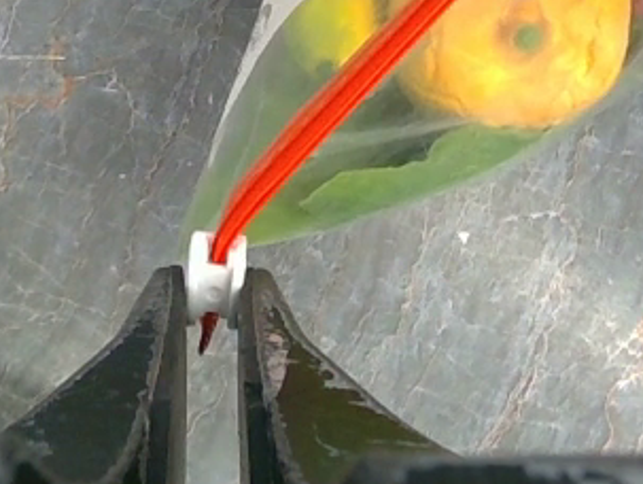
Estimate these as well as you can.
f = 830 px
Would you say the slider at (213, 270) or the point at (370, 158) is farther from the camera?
It would be the point at (370, 158).

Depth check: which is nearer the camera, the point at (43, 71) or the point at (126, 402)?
Going with the point at (126, 402).

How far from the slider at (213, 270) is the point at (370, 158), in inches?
It comes to 2.5 in.

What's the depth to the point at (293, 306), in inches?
Close to 14.1 in.

